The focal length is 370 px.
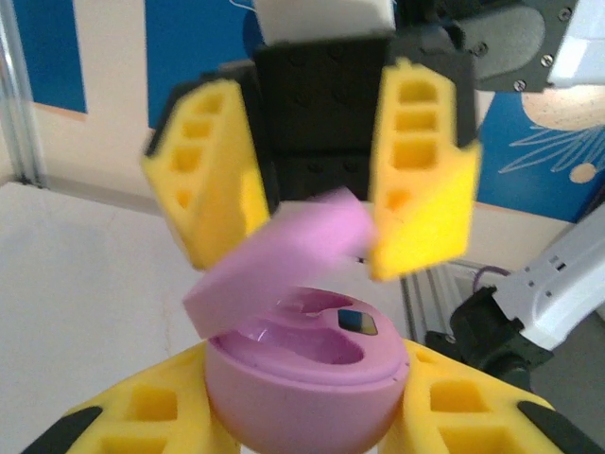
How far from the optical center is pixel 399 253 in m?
0.085

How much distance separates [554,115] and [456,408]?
63.5cm

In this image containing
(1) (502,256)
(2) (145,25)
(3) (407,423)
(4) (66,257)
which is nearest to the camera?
(3) (407,423)

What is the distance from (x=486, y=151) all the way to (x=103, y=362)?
24.21 inches

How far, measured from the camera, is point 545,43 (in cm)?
19.1

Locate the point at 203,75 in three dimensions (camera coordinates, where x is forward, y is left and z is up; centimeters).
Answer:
(13.6, 3.7, 5.5)

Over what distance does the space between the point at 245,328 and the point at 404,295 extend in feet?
1.819

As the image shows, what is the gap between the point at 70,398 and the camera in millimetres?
366

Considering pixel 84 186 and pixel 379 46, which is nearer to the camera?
pixel 379 46

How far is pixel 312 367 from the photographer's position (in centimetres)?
6.5

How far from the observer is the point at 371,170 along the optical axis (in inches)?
6.01

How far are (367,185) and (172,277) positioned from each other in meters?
0.442

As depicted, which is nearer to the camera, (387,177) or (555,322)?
(387,177)

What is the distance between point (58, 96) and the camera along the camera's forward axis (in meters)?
0.638

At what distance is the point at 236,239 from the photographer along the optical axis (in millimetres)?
124

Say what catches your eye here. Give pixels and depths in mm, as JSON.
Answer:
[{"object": "open pink case", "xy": [302, 374], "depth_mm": 64}]

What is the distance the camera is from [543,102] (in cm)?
55.3

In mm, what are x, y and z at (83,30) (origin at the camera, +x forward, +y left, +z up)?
(578, 345, 305)
